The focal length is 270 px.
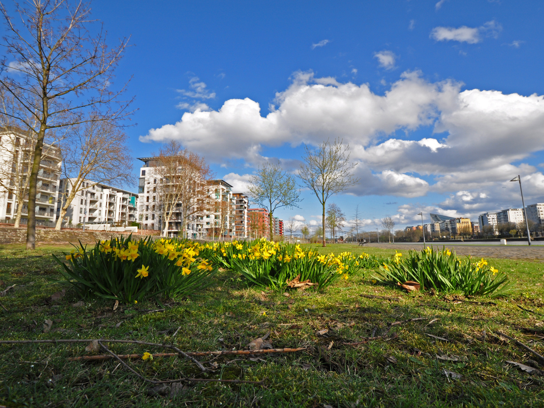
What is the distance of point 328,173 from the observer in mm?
21013

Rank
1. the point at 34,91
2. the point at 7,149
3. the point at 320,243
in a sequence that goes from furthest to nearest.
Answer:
1. the point at 320,243
2. the point at 7,149
3. the point at 34,91

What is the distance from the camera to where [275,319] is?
253cm

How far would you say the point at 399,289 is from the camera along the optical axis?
397 cm

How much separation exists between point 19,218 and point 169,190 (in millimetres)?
14537

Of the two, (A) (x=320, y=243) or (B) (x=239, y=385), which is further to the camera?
(A) (x=320, y=243)

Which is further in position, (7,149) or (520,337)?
(7,149)

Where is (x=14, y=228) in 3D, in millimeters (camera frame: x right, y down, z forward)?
(-13110, 1250, 14201)

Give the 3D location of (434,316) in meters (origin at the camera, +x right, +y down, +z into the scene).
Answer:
(1.54, 1.07, 2.55)

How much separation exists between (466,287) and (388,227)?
59.3 meters

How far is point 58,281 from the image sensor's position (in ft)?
10.0

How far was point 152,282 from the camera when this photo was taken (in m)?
2.99

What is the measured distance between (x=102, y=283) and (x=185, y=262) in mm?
844

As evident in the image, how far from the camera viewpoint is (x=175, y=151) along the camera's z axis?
32.7m

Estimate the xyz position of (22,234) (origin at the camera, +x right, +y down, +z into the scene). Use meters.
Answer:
(-12.77, 1.57, 14.26)

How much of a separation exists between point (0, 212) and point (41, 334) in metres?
62.2

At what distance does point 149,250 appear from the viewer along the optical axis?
341cm

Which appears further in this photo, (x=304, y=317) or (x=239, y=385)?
(x=304, y=317)

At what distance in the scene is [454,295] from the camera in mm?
3401

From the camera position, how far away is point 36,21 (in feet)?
31.5

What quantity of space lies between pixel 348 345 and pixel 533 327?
5.70 ft

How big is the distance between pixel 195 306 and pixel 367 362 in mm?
1799

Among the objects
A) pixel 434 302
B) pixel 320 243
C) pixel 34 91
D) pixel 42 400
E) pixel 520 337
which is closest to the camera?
pixel 42 400
